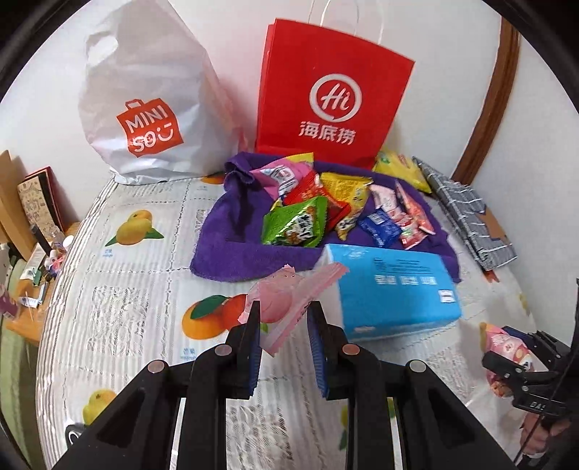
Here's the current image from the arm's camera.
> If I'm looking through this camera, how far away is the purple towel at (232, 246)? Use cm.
Around 20.7 centimetres
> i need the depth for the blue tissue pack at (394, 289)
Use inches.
Around 7.0 inches
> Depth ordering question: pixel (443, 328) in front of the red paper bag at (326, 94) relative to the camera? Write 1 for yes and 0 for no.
1
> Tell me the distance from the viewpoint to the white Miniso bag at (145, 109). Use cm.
Around 20.7 centimetres
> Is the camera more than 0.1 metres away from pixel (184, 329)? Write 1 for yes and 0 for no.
1
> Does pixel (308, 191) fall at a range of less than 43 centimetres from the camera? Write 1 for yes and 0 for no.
1
